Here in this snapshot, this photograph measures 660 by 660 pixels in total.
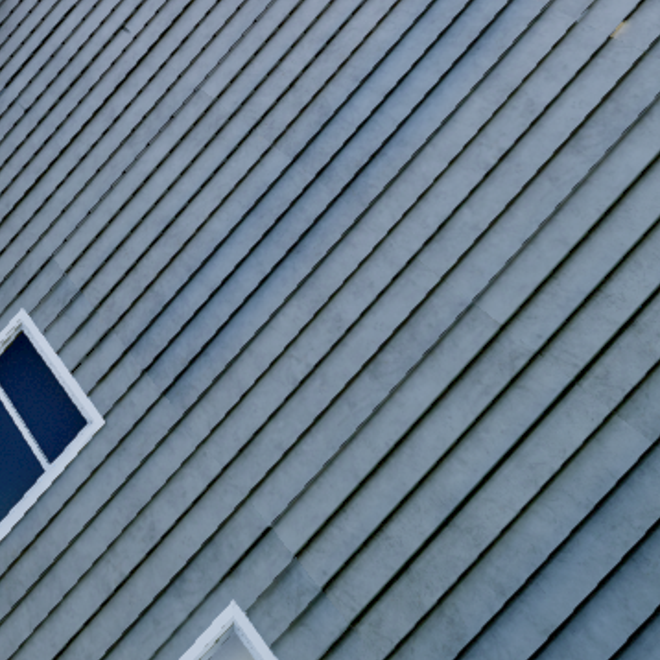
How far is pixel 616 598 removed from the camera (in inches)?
139

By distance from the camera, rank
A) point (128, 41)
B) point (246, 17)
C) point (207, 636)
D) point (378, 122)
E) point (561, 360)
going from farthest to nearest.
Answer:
point (128, 41) > point (246, 17) > point (378, 122) > point (207, 636) > point (561, 360)

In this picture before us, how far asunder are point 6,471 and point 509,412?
3.97 m

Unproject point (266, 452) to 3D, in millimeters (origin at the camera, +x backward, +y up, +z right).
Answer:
(-4186, -823, -456)

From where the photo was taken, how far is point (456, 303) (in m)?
3.99

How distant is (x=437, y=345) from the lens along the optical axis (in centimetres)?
399

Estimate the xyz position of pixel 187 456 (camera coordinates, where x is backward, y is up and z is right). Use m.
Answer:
(-4.34, -0.89, -1.05)

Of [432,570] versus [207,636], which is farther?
[207,636]

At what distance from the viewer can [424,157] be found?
4.22 metres

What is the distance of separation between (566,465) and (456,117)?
7.90ft

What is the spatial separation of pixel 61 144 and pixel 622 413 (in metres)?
5.01

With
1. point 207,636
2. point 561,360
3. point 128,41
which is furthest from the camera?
point 128,41

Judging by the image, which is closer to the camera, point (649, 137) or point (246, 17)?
point (649, 137)

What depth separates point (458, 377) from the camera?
393 cm

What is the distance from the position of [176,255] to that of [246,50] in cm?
190

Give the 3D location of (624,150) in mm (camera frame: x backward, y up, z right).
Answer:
(-3861, 1174, 1874)

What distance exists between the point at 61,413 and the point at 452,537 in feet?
10.3

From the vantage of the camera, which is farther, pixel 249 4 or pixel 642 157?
pixel 249 4

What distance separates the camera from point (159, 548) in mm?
4297

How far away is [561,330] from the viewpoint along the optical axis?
12.5ft

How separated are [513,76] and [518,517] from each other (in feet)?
9.54

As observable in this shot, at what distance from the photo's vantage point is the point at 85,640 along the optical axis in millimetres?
4334

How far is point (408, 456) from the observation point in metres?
3.93
